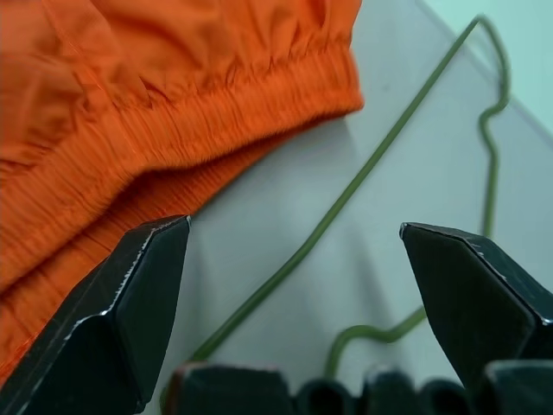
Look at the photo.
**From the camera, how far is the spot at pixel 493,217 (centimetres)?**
Roughly 17.7 centimetres

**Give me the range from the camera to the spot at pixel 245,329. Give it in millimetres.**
Roughly 118 millimetres

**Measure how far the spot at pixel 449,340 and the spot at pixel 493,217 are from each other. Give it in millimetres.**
Roughly 126 millimetres

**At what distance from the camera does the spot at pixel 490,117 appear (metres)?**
Roughly 0.202 metres

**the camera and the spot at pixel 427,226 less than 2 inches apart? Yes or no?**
No

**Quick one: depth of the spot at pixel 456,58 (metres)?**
Roughly 0.207 metres

